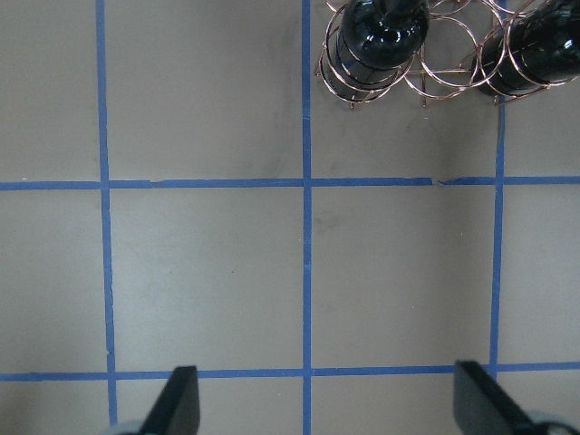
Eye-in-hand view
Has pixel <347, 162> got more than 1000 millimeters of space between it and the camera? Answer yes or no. No.
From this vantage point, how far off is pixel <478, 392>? Approx. 125 millimeters.
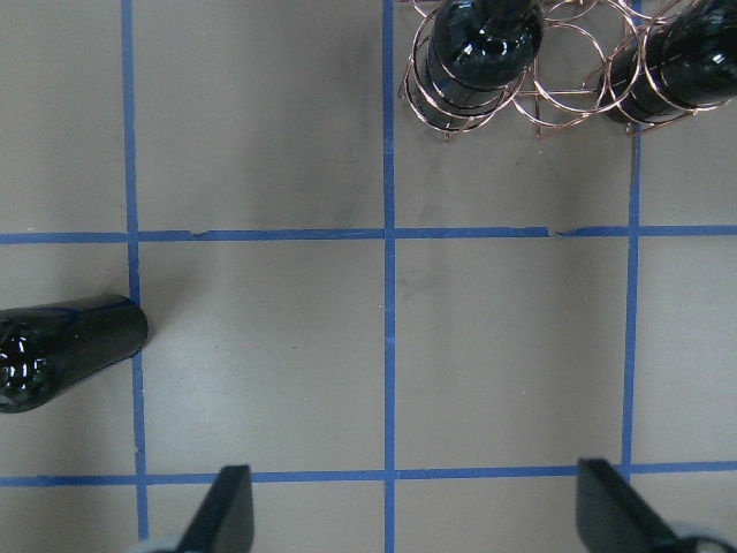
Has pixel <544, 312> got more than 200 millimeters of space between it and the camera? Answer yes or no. Yes.
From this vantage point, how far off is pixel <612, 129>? Approx. 515 millimeters.
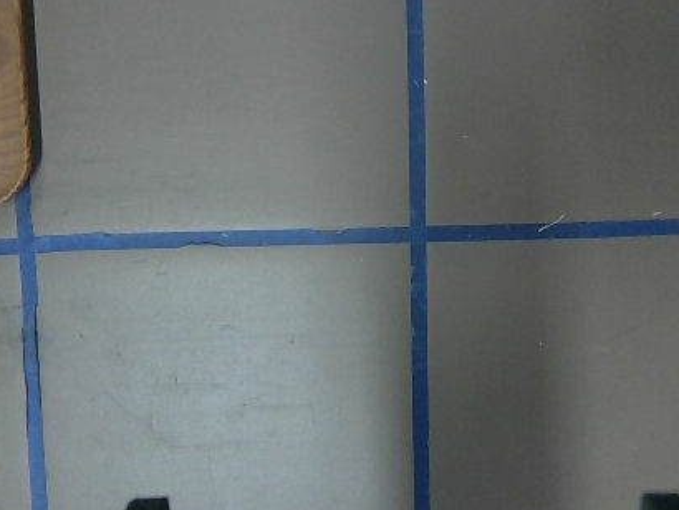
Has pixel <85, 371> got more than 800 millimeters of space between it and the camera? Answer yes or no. No.
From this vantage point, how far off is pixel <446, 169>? Approx. 467 millimeters.
